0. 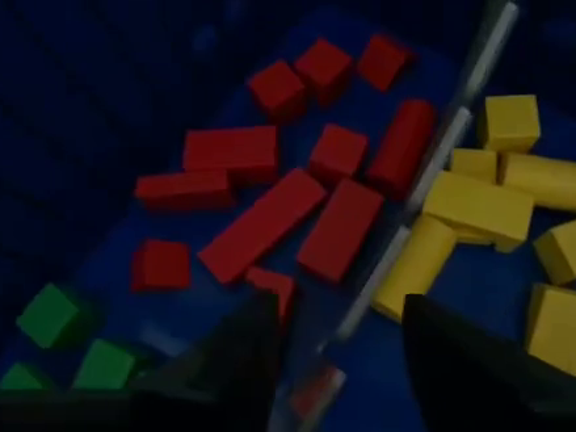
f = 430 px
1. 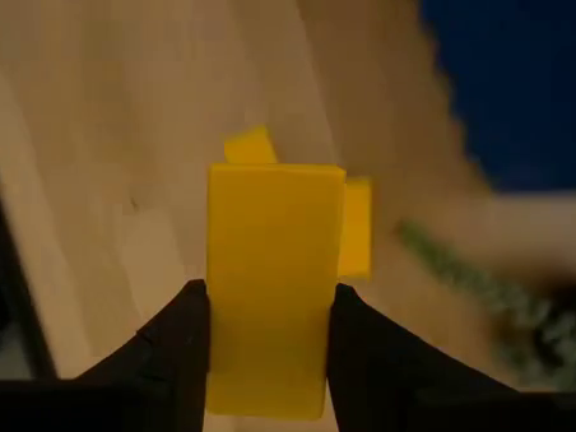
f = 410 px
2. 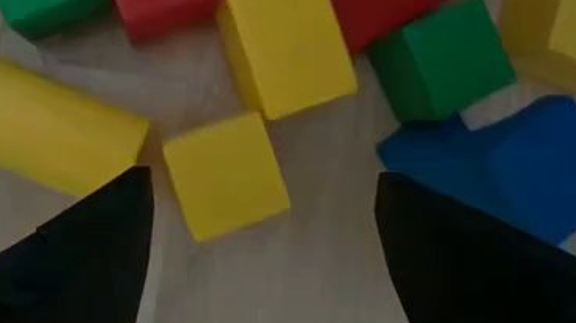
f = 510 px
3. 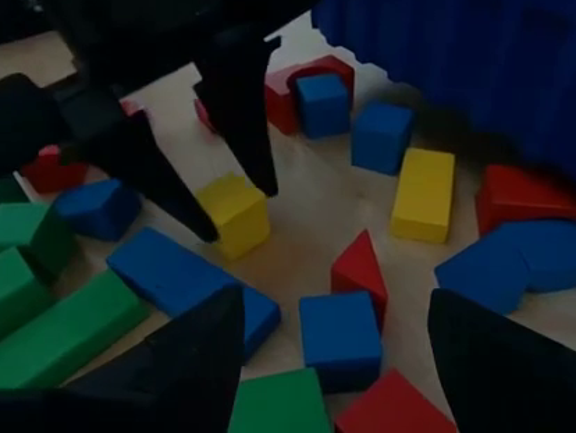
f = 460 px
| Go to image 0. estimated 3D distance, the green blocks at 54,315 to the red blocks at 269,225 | 0.145 metres |
